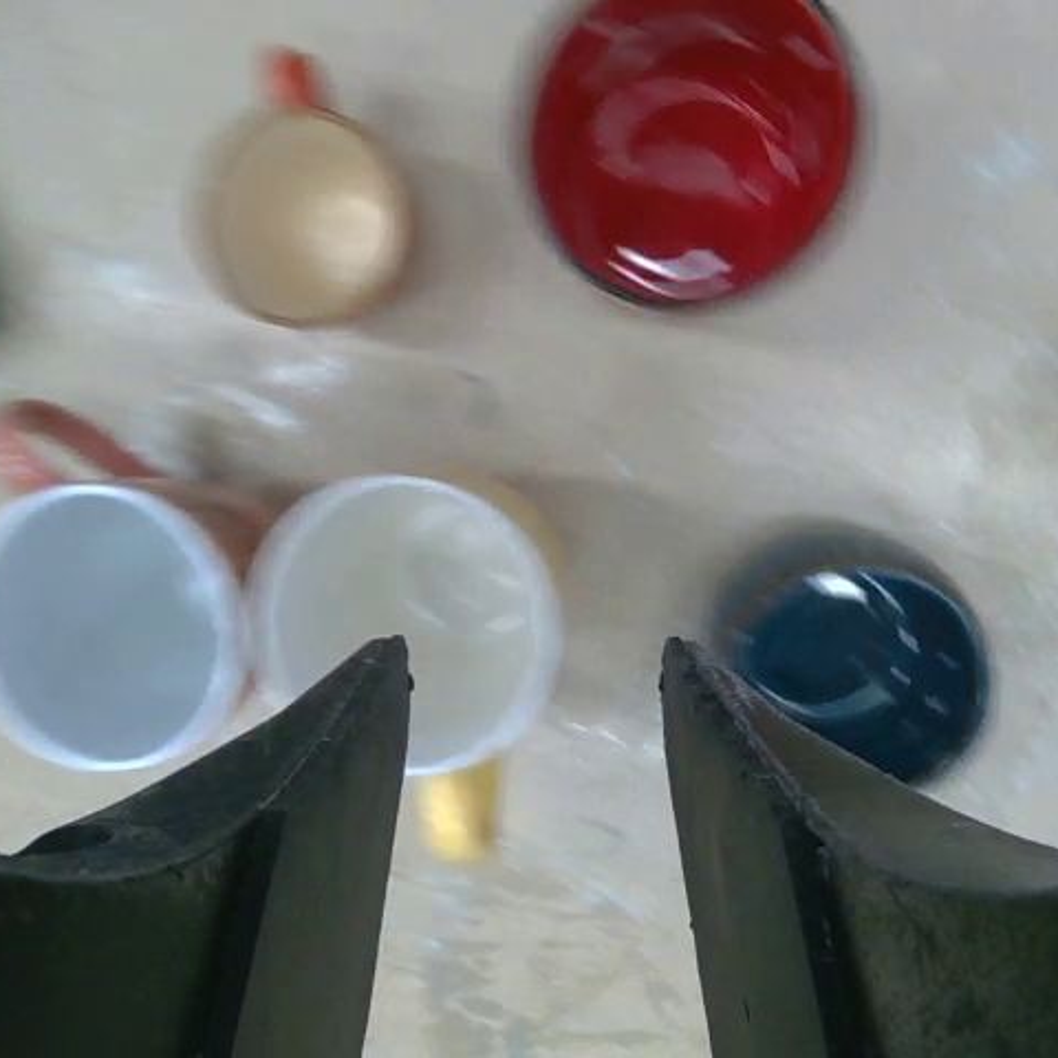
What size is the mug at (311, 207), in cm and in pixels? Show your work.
Real size ≈ 6.5 cm
Edge pixels: (258, 317), (354, 121)
Size in pixels = √((354 − 258)² + (317 − 121)²) = 218 px
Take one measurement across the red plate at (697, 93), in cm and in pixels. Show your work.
Real size ≈ 8.4 cm
Edge pixels: (532, 153), (854, 153)
Size in pixels = 854 − 532 = 322 px
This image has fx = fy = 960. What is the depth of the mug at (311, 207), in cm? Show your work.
Distance = focal length × real size / size in pixels = 960 × 6.5 / 218 = 28.6 cm
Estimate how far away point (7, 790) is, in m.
0.39
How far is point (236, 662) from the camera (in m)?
0.26
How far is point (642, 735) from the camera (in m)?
0.35
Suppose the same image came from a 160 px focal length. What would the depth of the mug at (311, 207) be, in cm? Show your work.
Distance = focal length × real size / size in pixels = 160 × 6.5 / 218 = 4.8 cm
